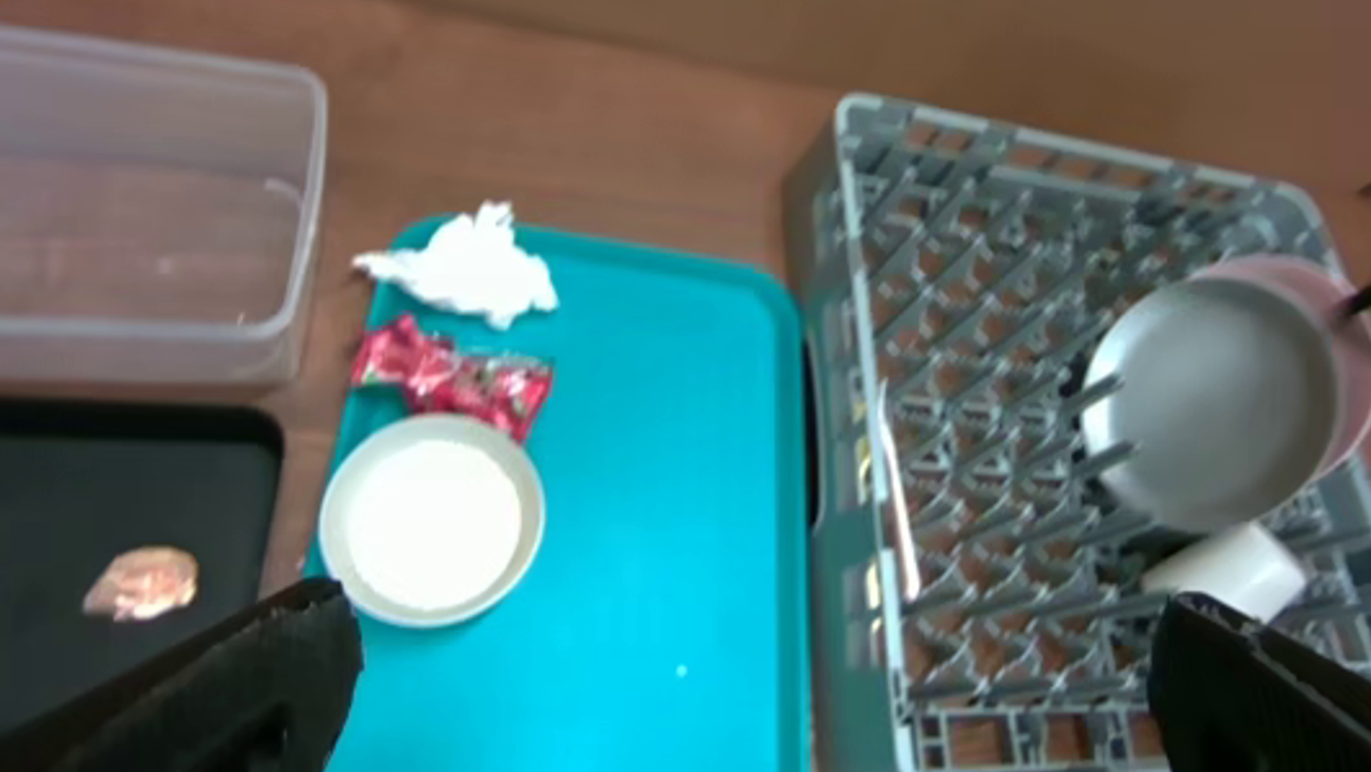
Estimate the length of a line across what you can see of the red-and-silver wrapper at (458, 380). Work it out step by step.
Physical size ≈ 11.3 cm
Opposite edges: (362, 347), (538, 407)
Apparent size = √((538 - 362)² + (407 - 347)²) = 186 px
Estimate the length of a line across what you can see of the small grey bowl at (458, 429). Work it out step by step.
Physical size ≈ 12.0 cm
Opposite edges: (358, 447), (504, 593)
Apparent size = √((504 - 358)² + (593 - 447)²) = 206 px
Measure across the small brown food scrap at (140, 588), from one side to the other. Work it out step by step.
Physical size ≈ 3.8 cm
Opposite edges: (140, 548), (140, 620)
Apparent size = 620 - 548 = 72 px
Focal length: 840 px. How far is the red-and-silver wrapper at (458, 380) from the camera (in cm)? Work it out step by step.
Depth = focal length · physical size / apparent size = 840 · 11.3 / 186 = 51.0 cm
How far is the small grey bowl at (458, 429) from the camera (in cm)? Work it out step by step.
Depth = focal length · physical size / apparent size = 840 · 12.0 / 206 = 48.9 cm
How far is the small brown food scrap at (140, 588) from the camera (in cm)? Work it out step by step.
Depth = focal length · physical size / apparent size = 840 · 3.8 / 72 = 44.3 cm
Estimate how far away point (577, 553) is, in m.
0.53
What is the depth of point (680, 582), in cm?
54.5
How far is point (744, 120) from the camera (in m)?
0.75
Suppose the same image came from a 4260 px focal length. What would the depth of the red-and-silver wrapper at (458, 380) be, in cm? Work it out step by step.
Depth = focal length · physical size / apparent size = 4260 · 11.3 / 186 = 258.8 cm
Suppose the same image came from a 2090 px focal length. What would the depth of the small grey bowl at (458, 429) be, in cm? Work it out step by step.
Depth = focal length · physical size / apparent size = 2090 · 12.0 / 206 = 121.7 cm
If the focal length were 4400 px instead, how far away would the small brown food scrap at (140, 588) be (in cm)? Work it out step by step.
Depth = focal length · physical size / apparent size = 4400 · 3.8 / 72 = 232.2 cm
